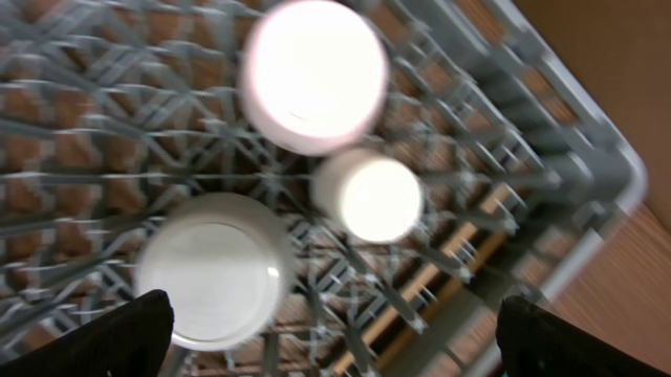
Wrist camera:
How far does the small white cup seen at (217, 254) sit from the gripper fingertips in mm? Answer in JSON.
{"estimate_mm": 155}
